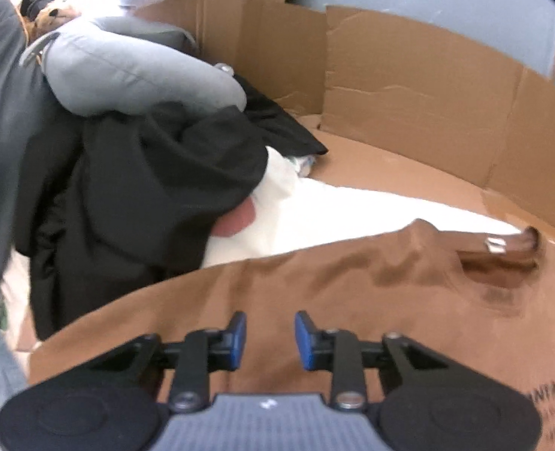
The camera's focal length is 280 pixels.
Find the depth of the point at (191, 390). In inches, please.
2.3 inches.
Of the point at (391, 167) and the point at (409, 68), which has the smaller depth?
The point at (409, 68).
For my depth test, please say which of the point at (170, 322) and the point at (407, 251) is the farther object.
The point at (407, 251).
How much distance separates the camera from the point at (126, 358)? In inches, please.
2.9 inches.
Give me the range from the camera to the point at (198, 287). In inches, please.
7.3 inches.
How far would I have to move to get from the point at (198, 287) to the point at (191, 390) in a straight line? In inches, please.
5.1 inches.
